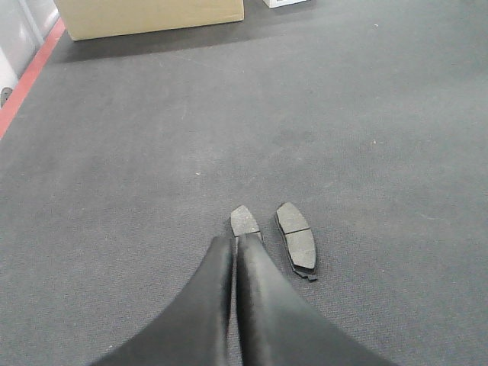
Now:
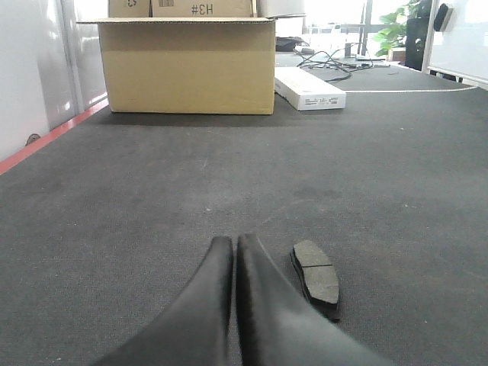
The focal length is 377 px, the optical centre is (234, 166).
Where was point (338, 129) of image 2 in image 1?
[312, 35]
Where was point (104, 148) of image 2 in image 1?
[80, 99]
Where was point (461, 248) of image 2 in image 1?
[418, 187]
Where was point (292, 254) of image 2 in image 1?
[276, 219]
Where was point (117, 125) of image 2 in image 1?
[85, 61]
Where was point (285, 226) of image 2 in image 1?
[268, 183]
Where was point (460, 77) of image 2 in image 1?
out of view
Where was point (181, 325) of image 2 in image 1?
on the gripper
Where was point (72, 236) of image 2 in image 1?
[85, 223]
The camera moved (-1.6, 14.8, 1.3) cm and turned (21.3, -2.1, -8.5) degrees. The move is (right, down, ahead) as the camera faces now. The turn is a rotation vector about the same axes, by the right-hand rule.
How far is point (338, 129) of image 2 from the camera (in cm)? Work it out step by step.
Match in image 1: (312, 35)
Lens distortion: small
With the camera's turn undone = (312, 35) rotated by (-21.3, 2.1, 8.5) degrees = (330, 192)
Shift in y = 192 - 129 = 63 px
Pixels from centre = 192 - 166 = 26 px
Depth = (focal length * move down - pixels from centre * move ahead) / shift = (377 * 14.8 - 26 * 1.3) / 63 = (5579.6 - 33.8) / 63 = 5545.8 / 63 = 88.0 cm
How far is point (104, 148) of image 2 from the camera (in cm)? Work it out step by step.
Match in image 1: (80, 99)
Lens distortion: small
With the camera's turn undone = (80, 99) rotated by (-21.3, 2.1, 8.5) degrees = (98, 219)
Shift in y = 219 - 148 = 71 px
Pixels from centre = 219 - 166 = 53 px
Depth = (focal length * move down - pixels from centre * move ahead) / shift = (377 * 14.8 - 53 * 1.3) / 71 = (5579.6 - 68.9) / 71 = 5510.7 / 71 = 77.6 cm
